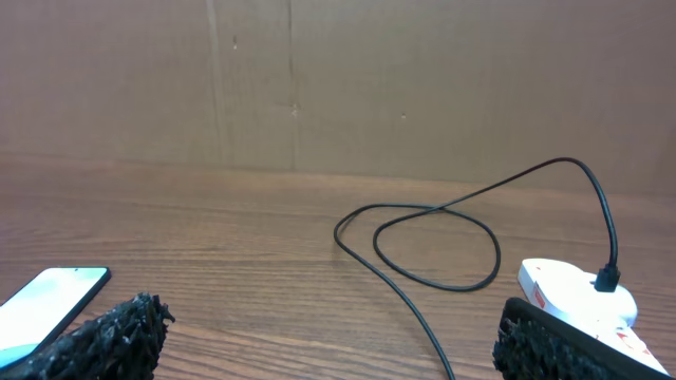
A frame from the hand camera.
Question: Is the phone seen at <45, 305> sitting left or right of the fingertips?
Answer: left

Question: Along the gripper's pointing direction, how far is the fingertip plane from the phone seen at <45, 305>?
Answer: 179 millimetres

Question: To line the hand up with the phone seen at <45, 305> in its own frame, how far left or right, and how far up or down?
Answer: left by 282 millimetres, down by 169 millimetres

